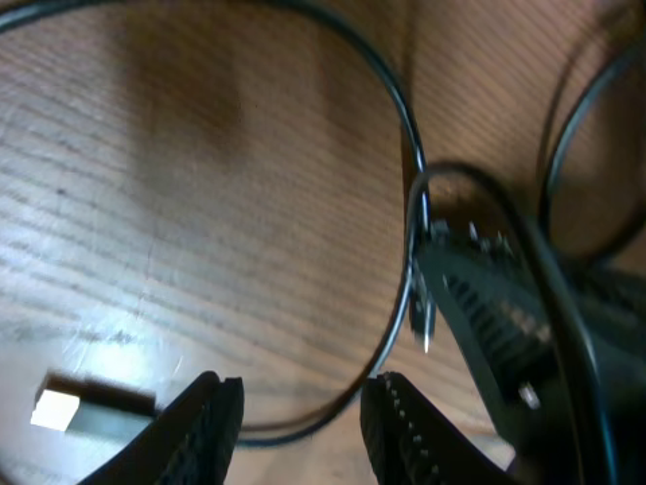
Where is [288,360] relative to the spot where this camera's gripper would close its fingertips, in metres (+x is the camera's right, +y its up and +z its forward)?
(-0.009, -0.015, 0.085)

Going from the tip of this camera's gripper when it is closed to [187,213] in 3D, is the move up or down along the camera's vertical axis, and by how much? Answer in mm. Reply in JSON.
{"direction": "up", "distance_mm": 43}

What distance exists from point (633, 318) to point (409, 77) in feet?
0.341

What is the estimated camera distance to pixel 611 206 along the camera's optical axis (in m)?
0.215

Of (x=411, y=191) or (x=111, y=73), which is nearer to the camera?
(x=111, y=73)

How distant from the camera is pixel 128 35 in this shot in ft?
0.393

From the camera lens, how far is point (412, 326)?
0.198 meters

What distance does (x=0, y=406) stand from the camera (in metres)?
0.144

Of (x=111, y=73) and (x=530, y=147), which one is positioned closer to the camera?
(x=111, y=73)

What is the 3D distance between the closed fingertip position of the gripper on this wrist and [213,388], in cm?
1.9

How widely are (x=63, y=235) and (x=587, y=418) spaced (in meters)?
0.155

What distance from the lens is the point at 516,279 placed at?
14.7 cm

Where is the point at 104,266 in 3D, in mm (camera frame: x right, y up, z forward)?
(-72, -8, 140)

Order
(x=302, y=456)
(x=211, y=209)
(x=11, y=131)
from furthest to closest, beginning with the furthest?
1. (x=302, y=456)
2. (x=211, y=209)
3. (x=11, y=131)

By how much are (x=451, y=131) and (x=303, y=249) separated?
0.236ft

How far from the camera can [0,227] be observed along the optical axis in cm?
12.5

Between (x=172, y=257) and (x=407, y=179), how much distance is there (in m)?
0.091

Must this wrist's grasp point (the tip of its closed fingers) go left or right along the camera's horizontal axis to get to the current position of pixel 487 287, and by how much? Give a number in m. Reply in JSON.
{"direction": "right", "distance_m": 0.063}

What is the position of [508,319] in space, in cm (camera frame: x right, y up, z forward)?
(6.4, -2.7, 15.3)

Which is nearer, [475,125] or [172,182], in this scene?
[172,182]

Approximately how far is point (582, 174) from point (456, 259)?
0.087 metres

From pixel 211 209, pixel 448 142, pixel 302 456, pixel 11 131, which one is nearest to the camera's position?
pixel 11 131

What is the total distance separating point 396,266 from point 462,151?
0.052m

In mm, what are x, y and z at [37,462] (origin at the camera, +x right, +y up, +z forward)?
(-107, -83, 157)

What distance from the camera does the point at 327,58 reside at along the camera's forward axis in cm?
14.2

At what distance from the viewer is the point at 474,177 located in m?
0.179

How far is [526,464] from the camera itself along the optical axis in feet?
0.479
